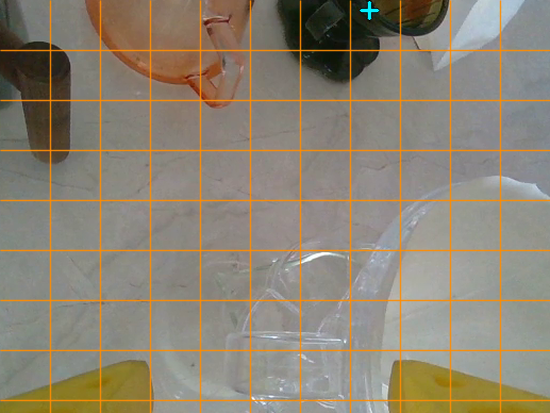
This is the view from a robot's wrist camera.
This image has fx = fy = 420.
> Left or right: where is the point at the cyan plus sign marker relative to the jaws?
Right
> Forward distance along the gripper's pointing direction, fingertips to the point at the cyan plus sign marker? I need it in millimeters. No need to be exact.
About 228 millimetres
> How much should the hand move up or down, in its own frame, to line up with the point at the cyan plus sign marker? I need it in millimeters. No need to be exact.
79 millimetres up
